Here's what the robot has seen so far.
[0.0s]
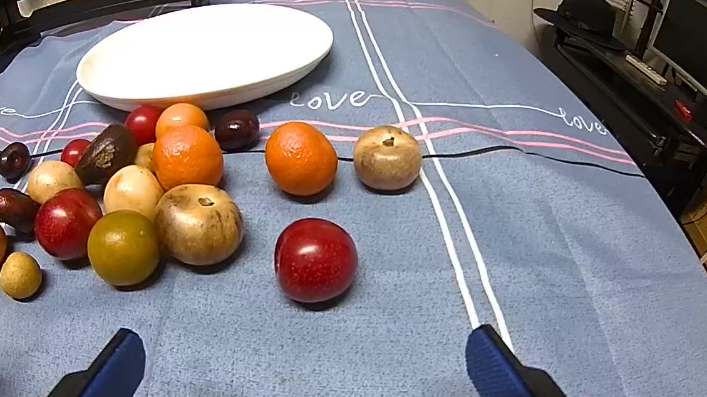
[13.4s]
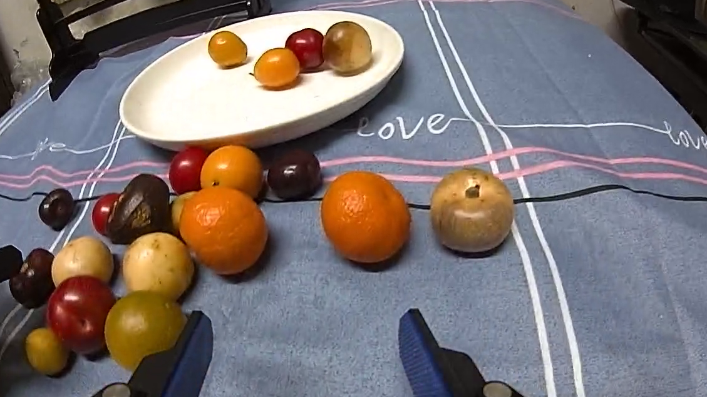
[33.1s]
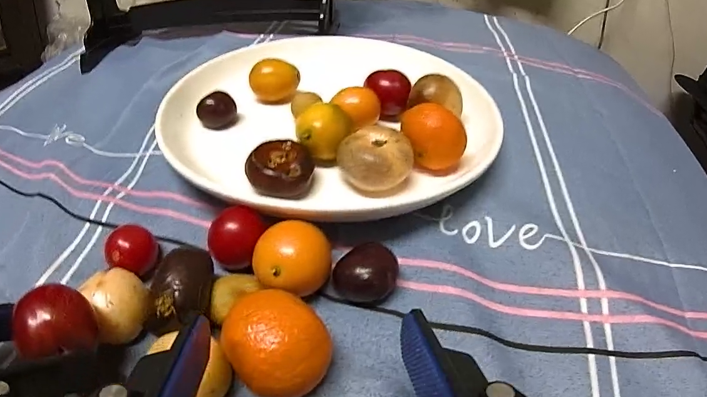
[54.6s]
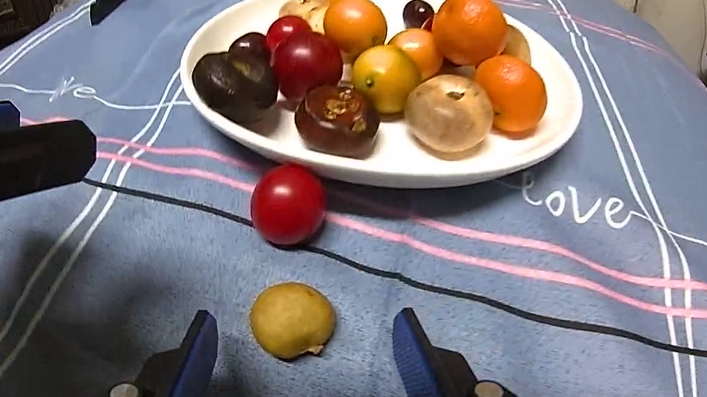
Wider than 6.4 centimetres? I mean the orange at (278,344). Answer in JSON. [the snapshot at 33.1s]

{"estimate": false}

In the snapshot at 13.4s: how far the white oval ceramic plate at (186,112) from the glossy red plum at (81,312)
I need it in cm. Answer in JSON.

{"estimate_cm": 21.4}

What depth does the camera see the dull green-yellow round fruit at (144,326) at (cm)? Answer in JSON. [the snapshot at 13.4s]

{"estimate_cm": 14.6}

